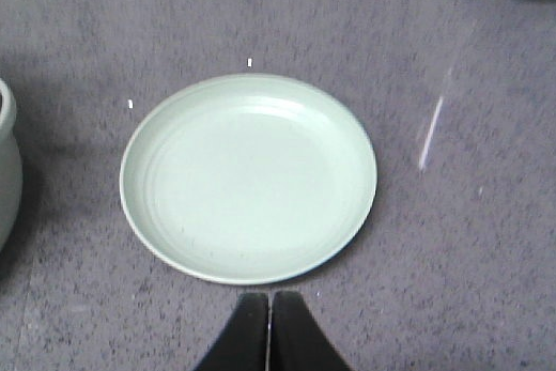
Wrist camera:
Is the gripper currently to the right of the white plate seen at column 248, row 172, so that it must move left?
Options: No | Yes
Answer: Yes
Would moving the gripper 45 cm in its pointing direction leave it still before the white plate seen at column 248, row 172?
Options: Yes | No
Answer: No
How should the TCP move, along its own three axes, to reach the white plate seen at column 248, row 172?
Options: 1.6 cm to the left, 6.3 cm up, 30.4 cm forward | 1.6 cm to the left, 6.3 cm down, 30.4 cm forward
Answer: 1.6 cm to the left, 6.3 cm down, 30.4 cm forward
